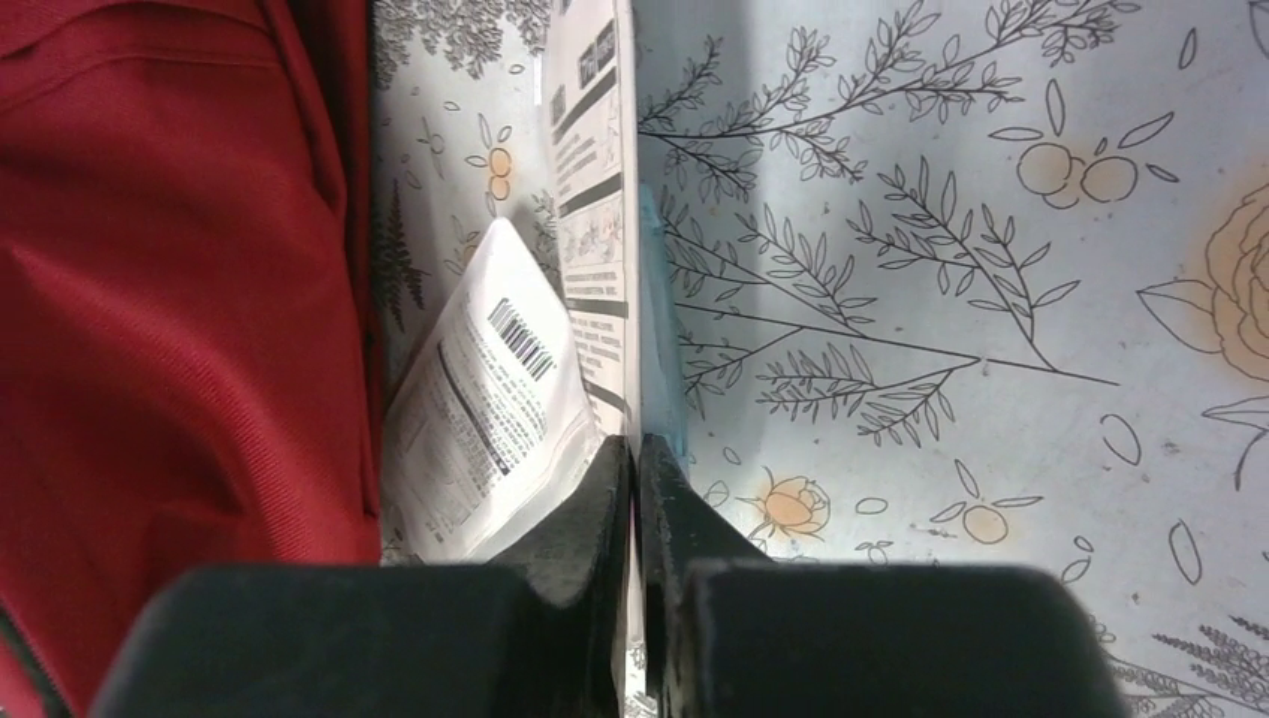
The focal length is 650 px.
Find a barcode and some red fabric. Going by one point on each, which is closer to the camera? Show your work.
Barcode: at (521, 343), depth ≈ 19.9 cm
Red fabric: at (187, 407), depth ≈ 15.6 cm
Depths: 15.6 < 19.9
Closer: red fabric
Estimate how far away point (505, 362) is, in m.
0.204
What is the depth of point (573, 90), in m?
0.159
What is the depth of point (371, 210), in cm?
25.4
